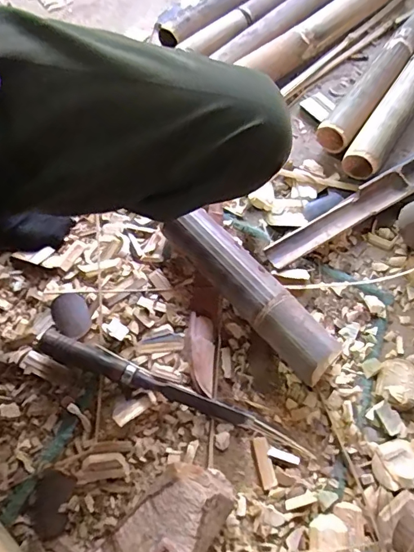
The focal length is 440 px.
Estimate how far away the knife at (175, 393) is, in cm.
47.7
